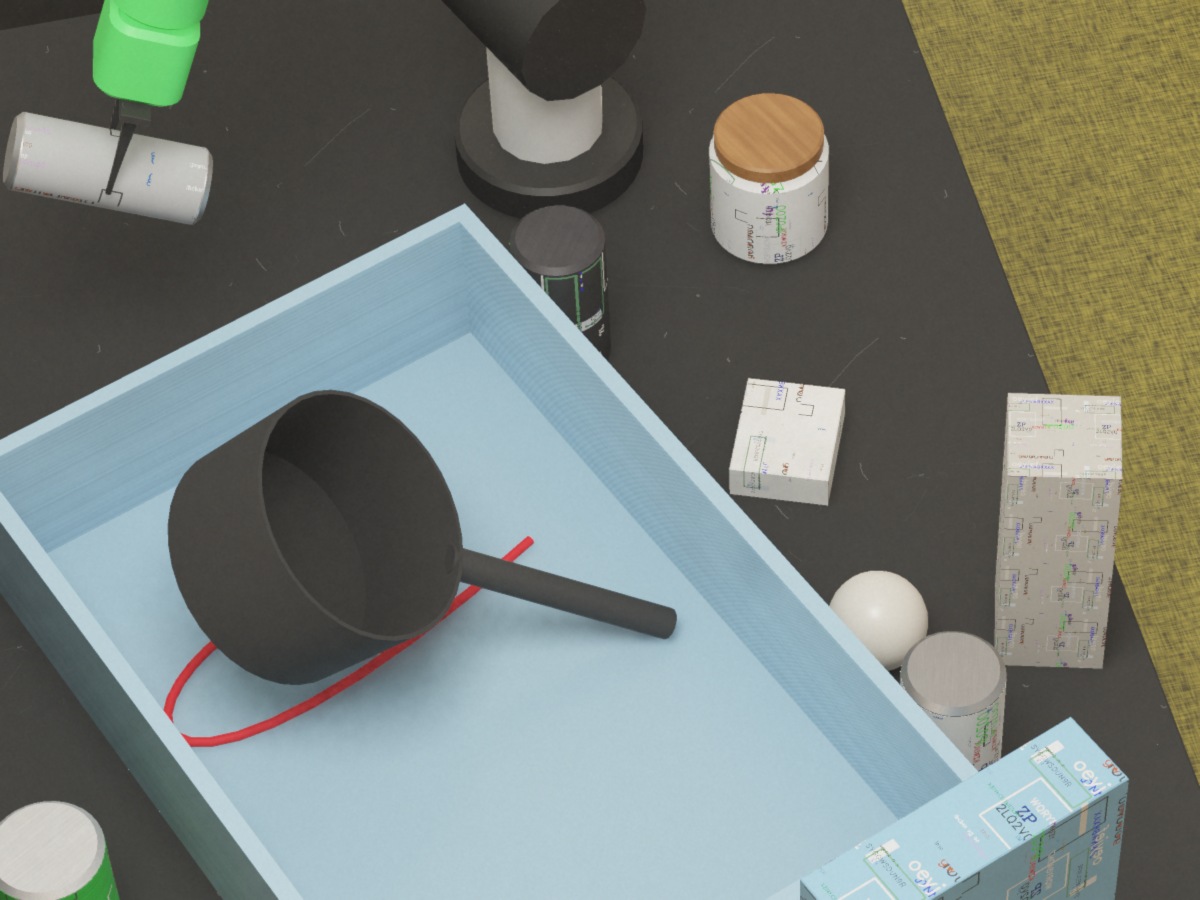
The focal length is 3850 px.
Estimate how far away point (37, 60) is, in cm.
296.3
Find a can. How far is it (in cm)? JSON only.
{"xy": [89, 163], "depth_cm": 257.4}
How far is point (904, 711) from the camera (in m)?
2.397
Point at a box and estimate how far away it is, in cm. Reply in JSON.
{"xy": [787, 441], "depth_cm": 265.7}
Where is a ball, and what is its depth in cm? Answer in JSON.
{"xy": [882, 614], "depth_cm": 251.7}
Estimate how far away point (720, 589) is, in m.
2.570
